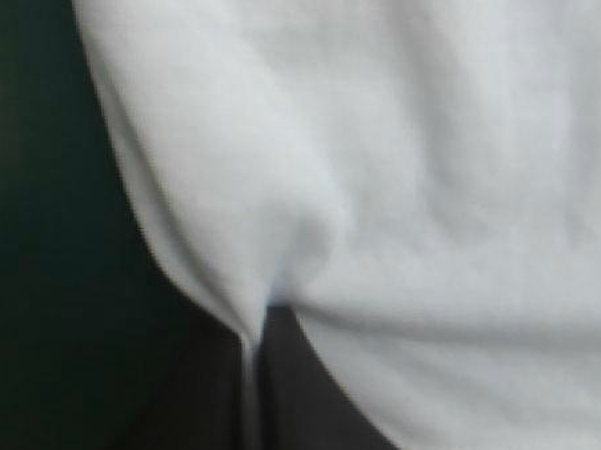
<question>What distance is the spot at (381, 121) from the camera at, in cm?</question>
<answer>Approximately 11.2 centimetres.</answer>
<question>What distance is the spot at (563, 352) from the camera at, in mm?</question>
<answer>129 millimetres from the camera.</answer>
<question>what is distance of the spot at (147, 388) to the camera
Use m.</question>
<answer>I'd say 0.118 metres.</answer>
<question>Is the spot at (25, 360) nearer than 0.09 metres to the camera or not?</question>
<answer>No</answer>
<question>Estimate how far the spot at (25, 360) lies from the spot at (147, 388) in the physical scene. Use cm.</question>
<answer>Looks like 2.2 centimetres.</answer>
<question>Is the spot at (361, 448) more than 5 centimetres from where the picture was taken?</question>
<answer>Yes</answer>
